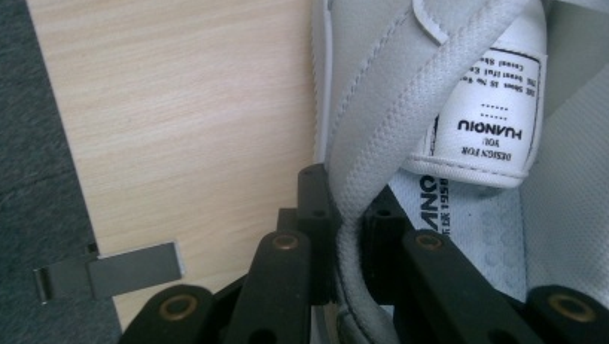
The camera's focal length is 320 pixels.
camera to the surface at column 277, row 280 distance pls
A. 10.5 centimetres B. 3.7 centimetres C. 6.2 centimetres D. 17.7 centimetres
C. 6.2 centimetres
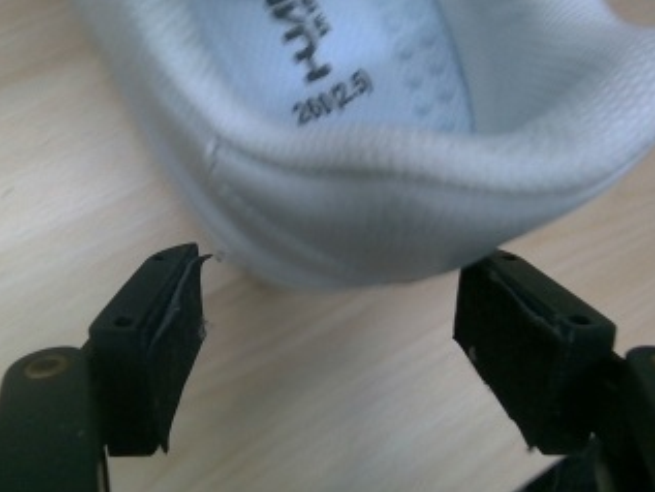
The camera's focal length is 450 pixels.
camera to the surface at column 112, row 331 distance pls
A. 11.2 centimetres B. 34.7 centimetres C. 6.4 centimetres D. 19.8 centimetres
C. 6.4 centimetres
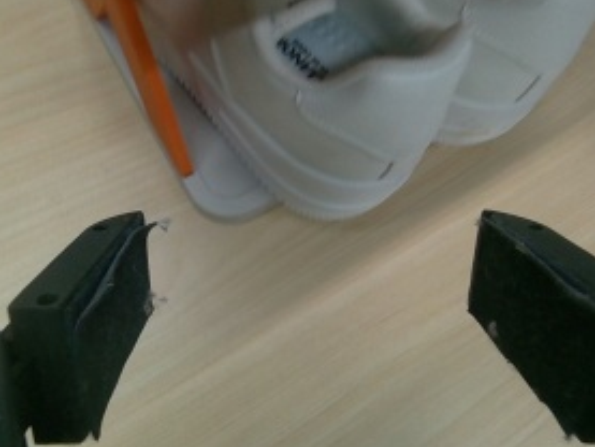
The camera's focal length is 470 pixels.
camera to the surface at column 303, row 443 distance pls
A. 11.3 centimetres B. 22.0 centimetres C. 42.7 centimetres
B. 22.0 centimetres
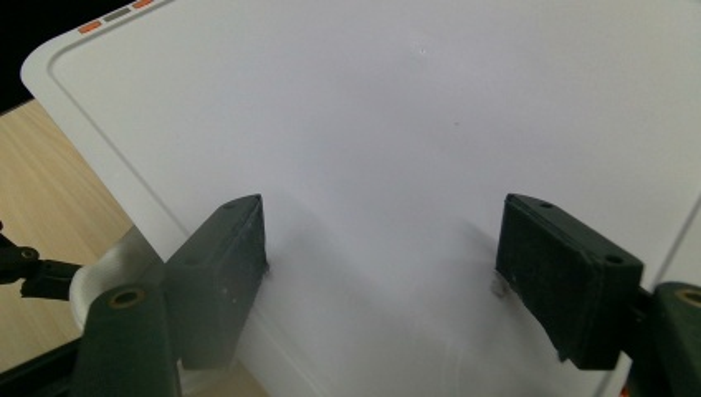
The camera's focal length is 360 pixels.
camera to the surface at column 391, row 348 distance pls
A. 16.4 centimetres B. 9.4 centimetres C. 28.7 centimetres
B. 9.4 centimetres
